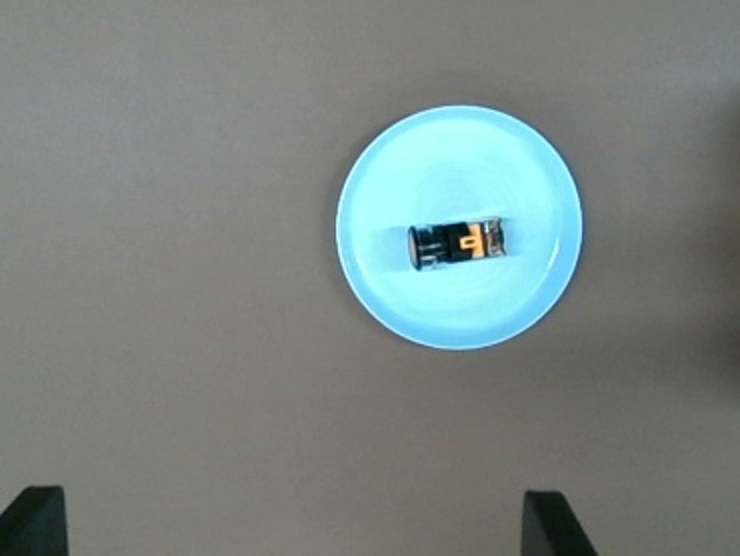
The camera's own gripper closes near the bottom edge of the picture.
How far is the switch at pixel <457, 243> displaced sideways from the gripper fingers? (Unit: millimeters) Right by 94 millimeters
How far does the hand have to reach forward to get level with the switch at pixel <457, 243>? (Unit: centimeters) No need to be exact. Approx. 41 centimeters
